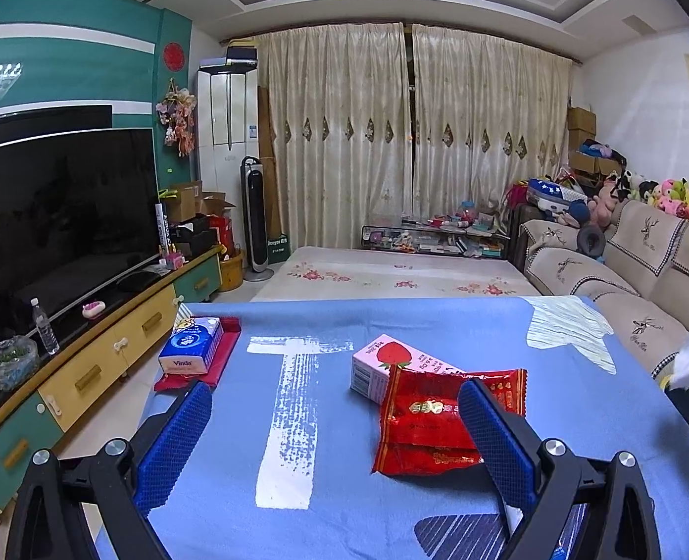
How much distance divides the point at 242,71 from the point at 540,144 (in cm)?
269.4

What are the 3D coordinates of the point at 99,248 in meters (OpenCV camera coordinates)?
(-1.294, -0.195, 1.226)

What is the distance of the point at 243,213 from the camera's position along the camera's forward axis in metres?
2.29

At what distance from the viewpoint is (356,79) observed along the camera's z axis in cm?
230.7

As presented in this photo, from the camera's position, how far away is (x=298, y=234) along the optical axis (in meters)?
2.86

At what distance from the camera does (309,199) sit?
2.74 meters

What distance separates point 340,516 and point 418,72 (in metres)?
2.95

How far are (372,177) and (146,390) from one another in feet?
8.01

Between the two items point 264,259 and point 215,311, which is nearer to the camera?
point 215,311

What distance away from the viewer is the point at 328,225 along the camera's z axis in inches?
110.42

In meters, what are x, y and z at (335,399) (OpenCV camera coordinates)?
(-0.007, 0.107, 0.258)

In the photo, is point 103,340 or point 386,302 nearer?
point 386,302

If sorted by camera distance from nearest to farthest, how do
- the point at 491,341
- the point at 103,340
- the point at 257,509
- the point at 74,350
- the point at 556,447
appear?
1. the point at 556,447
2. the point at 257,509
3. the point at 491,341
4. the point at 74,350
5. the point at 103,340

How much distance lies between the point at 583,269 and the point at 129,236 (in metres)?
2.60

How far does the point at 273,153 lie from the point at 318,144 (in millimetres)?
431

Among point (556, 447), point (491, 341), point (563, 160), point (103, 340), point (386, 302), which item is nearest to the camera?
point (556, 447)

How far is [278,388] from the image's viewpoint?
270mm

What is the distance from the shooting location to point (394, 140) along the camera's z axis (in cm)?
253.4

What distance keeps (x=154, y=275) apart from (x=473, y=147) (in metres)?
2.69

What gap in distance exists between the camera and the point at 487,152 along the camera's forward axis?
2.38m

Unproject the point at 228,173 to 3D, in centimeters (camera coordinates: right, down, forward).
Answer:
(-91.7, -87.0, 222.6)

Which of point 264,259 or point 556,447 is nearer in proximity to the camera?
point 556,447

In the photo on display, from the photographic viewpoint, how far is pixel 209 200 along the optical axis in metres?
2.00
